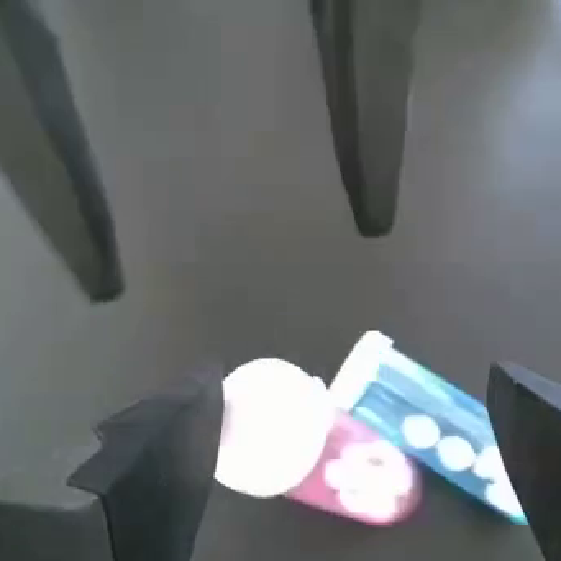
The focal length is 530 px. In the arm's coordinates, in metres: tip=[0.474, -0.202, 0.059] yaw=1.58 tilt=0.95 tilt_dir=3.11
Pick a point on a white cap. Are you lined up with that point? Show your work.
White cap: at (353, 387)
Where the gripper would land, going straight down: (330, 477)
Offset right in the picture ~ 0.005 m
Offset up in the picture ~ 0.020 m
Picture right, in the arm's axes = (cos(yaw), sin(yaw)) = (cos(1.58), sin(1.58)) = (-0.009, 1.000)
Picture up, in the arm's axes = (-sin(yaw), cos(yaw)) = (-1.000, -0.009)
Move = offset right * picture right + offset up * picture up = 0.005 * (-0.009, 1.000) + 0.020 * (-1.000, -0.009) = (-0.020, 0.005) m
Goal = tip + move = (0.474, -0.202) + (-0.020, 0.005) = (0.454, -0.197) m
Length of the move = sqrt((-0.020)**2 + 0.005**2) = 0.021 m
Lined up (within 0.02 m)? 0.021 >= 0.02, so no
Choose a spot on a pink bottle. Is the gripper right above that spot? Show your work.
Pink bottle: at (264, 469)
Where the gripper would land, going straight down: (330, 477)
Offset right in the picture ~ -0.018 m
Offset up in the picture ~ -0.015 m
Picture right, in the arm's axes = (cos(yaw), sin(yaw)) = (cos(1.58), sin(1.58)) = (-0.009, 1.000)
Picture up, in the arm's axes = (-sin(yaw), cos(yaw)) = (-1.000, -0.009)
Move = offset right * picture right + offset up * picture up = -0.018 * (-0.009, 1.000) + (-0.015) * (-1.000, -0.009) = (0.015, -0.018) m
Goal = tip + move = (0.474, -0.202) + (0.015, -0.018) = (0.489, -0.220) m
Length of the move = sqrt(0.015**2 + (-0.018)**2) = 0.023 m
Lined up (within 0.02 m)? 0.023 >= 0.02, so no
